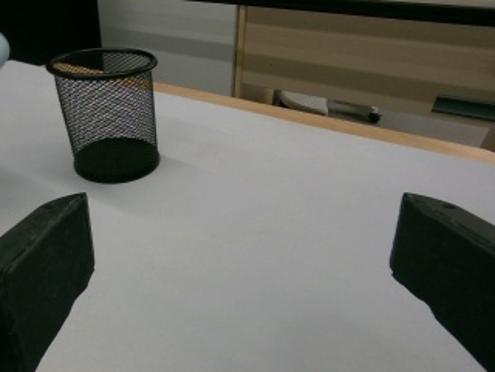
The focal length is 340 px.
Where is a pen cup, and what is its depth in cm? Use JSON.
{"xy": [104, 76], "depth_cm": 24.7}
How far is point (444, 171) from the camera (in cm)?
33.9
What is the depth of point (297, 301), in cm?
20.1
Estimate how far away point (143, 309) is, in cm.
19.4
